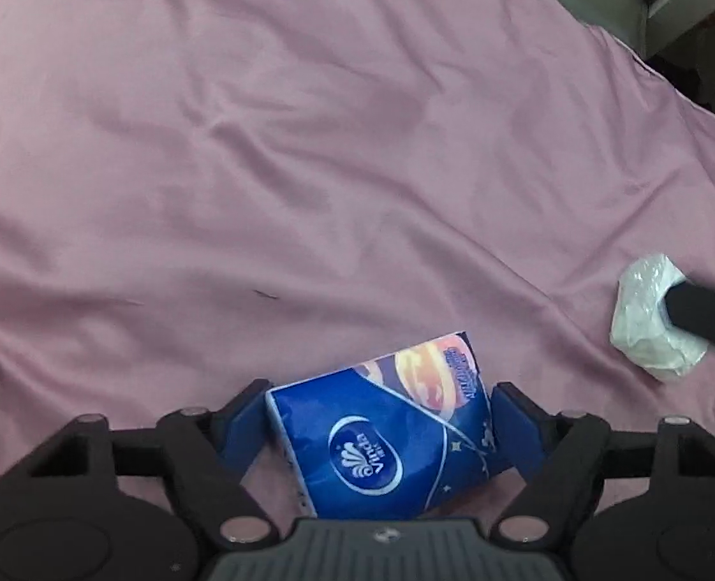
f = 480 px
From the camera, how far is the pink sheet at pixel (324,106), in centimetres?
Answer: Somewhere near 19.8 centimetres.
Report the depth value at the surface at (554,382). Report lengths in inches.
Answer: Estimated at 6.5 inches.
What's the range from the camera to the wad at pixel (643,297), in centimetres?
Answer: 16.2 centimetres or so.
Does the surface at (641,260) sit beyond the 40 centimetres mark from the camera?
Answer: no
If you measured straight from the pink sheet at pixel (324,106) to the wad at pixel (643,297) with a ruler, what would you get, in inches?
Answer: Roughly 6.1 inches in a straight line.
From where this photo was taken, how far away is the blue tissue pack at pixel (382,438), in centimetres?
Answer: The blue tissue pack at pixel (382,438) sits about 12.5 centimetres away.
